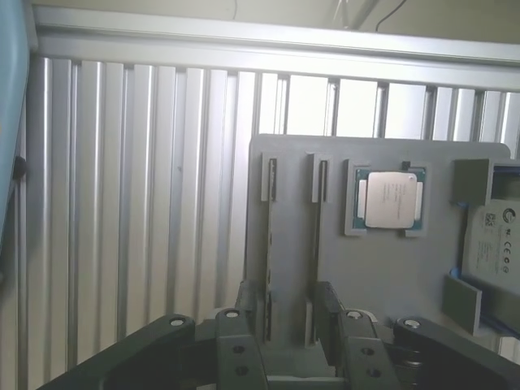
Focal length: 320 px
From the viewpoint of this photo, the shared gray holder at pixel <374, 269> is 255 mm away.
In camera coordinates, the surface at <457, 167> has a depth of 245 mm.
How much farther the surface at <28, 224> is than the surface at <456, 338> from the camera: 162 mm.
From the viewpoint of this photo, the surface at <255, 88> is 250 mm away.
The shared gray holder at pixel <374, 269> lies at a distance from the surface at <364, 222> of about 43 mm.
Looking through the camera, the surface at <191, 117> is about 250 mm away.
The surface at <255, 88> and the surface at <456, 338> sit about 212 mm from each other.
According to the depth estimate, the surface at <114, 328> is 259 mm from the camera.
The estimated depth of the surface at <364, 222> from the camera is 240 mm.
